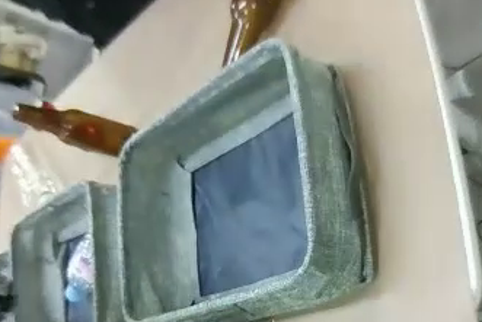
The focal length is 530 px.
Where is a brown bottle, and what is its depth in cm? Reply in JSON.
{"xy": [89, 133], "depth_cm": 73.7}
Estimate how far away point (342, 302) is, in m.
0.468
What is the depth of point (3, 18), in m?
3.468
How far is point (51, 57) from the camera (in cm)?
359.2
